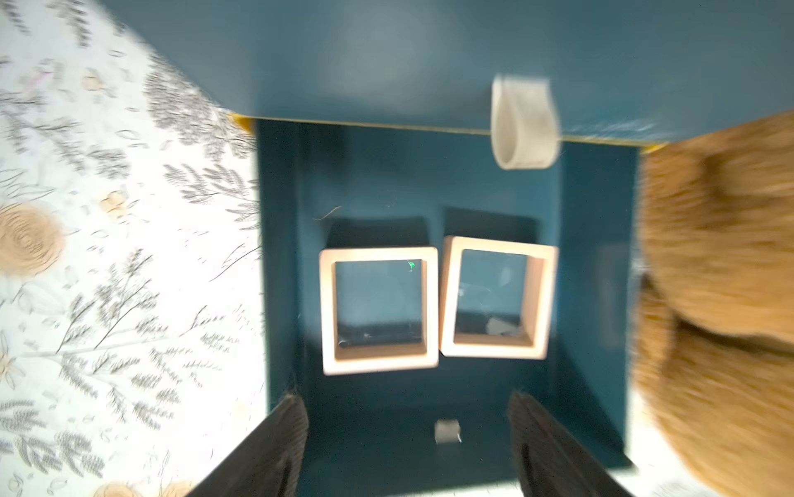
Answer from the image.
Operator: does the brown plush toy at (715, 323) fall within 43 cm of gripper tips
Answer yes or no.
Robot: Yes.
